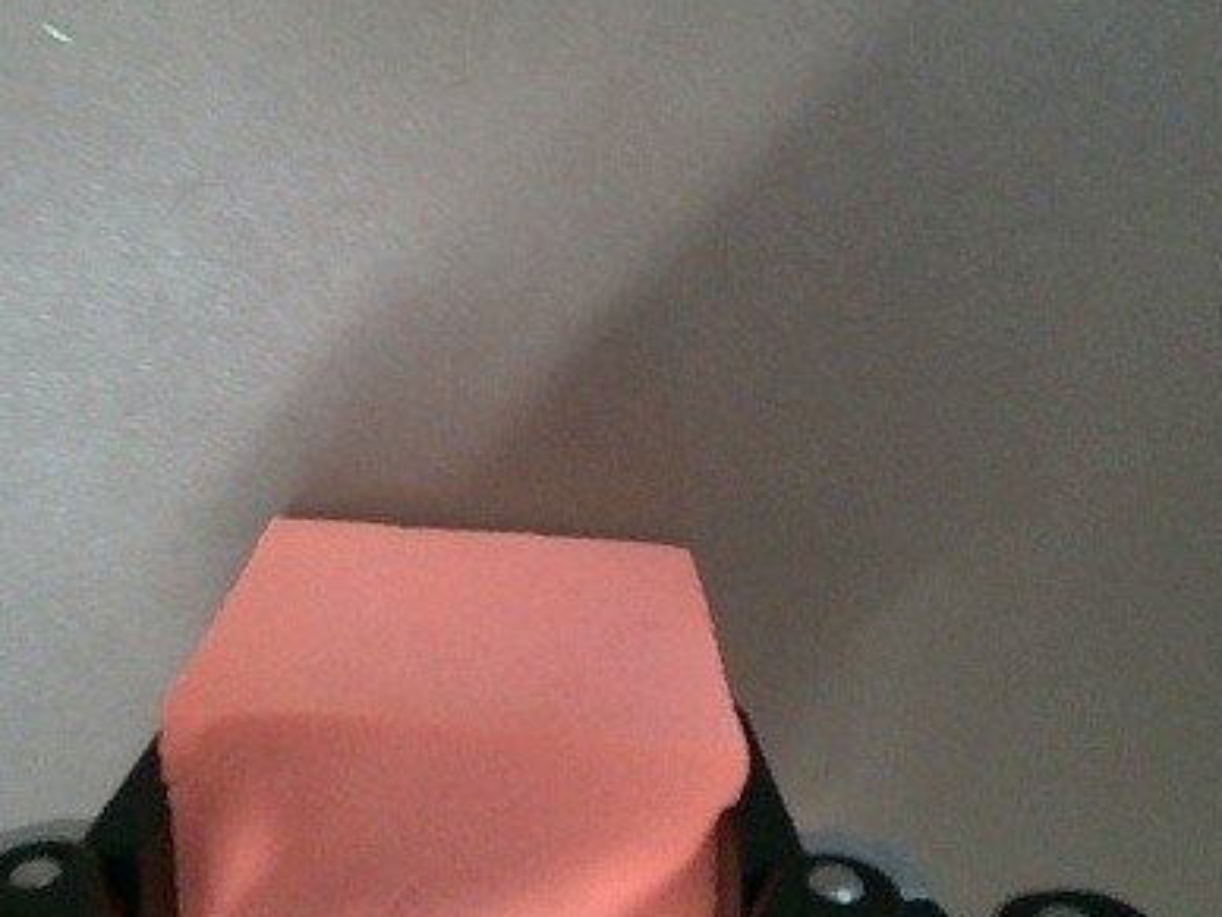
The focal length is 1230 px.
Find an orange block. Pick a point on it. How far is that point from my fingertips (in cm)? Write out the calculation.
Where the fingertips would meet: at (462, 800), depth: about 16.4 cm
Orange block: at (455, 751), depth: about 12.0 cm
Ahead = object depth - fingertip depth = 12.0 - 16.4 = -4.4 cm
Right of the fingertips: about 0.2 cm
Down from the fingertips: about -2.1 cm
Straight-line distance = sqrt(ahead^2 + right^2 + down^2) = sqrt((-4.4)^2 + 0.2^2 + (-2.1)^2) = 4.9 cm
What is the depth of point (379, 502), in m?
0.183
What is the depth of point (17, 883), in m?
0.111
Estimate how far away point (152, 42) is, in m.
0.170
